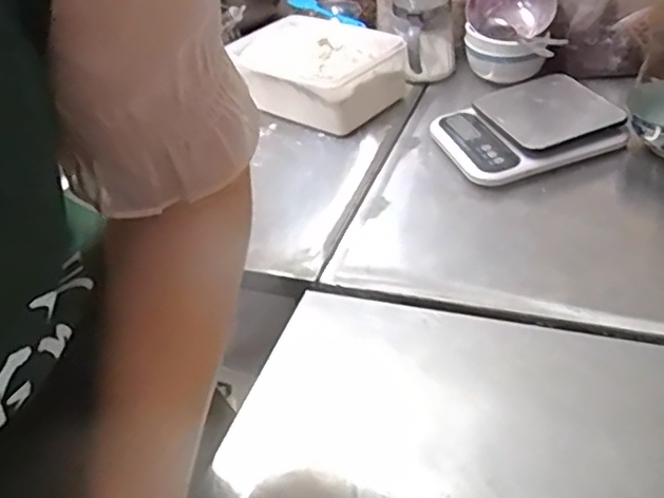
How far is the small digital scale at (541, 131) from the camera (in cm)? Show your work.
Edges: (450, 161), (621, 108)
Actual size ≈ 21.0 cm
Apparent size = √((621 - 450)² + (161 - 108)²) = 179 px
Focal length ≈ 610 px
Depth = focal length · actual size / apparent size = 610 · 21.0 / 179 = 71.6 cm
